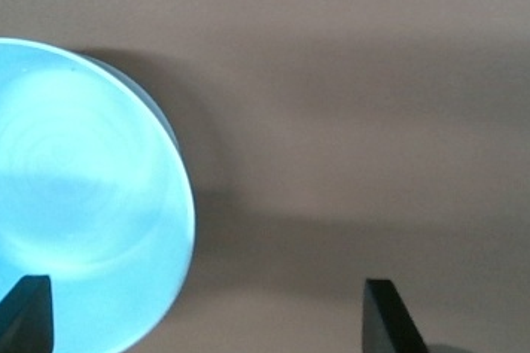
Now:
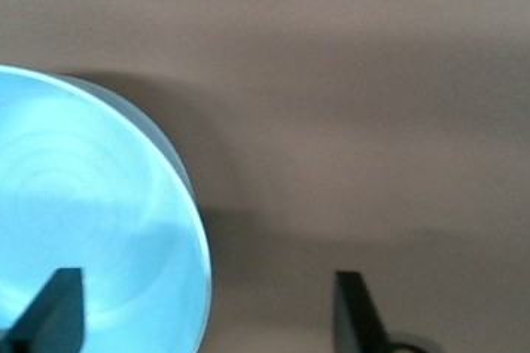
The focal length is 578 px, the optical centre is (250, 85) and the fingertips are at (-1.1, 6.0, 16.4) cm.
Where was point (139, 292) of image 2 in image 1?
[131, 245]
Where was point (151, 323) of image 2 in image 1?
[137, 275]
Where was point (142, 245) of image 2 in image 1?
[136, 204]
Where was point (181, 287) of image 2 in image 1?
[168, 244]
